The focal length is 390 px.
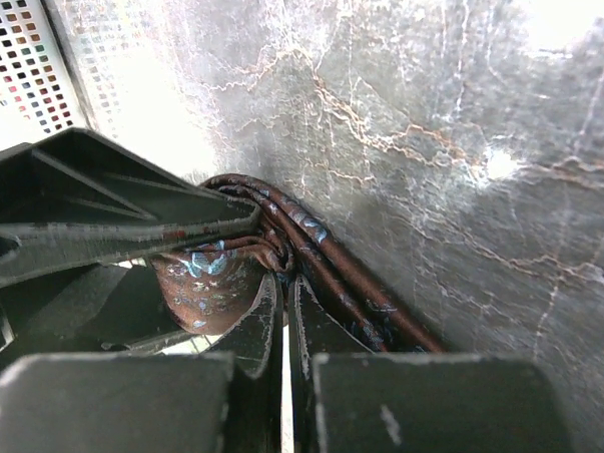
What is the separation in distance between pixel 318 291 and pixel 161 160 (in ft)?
0.595

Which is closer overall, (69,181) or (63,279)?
(69,181)

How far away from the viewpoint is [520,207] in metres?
0.073

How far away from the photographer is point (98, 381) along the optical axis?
0.033m

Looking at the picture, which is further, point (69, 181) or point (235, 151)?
point (235, 151)

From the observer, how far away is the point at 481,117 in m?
0.072

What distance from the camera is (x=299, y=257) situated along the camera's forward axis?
0.137 metres

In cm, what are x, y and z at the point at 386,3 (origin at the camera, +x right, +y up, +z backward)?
(1.7, 4.5, -7.8)

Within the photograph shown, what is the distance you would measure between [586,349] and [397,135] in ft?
0.185

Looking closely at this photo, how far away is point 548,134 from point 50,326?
6.75 inches

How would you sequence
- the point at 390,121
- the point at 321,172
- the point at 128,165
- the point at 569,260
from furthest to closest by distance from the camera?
the point at 128,165, the point at 321,172, the point at 390,121, the point at 569,260

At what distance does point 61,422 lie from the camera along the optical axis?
31 mm

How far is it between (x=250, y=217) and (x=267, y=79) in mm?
47

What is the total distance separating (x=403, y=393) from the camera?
0.032 meters

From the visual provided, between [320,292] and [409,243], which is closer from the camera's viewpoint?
[409,243]

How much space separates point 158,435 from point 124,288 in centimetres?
15.4

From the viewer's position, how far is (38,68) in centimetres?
41.2

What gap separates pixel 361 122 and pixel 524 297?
0.053 m

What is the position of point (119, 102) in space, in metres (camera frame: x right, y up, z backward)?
(-0.144, 0.098, -0.304)

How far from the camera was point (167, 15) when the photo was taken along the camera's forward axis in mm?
166

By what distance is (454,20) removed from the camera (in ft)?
0.226

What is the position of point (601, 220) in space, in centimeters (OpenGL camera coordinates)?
(4.8, 0.1, -6.3)

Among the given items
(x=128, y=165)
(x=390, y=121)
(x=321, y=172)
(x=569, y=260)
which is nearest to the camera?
(x=569, y=260)
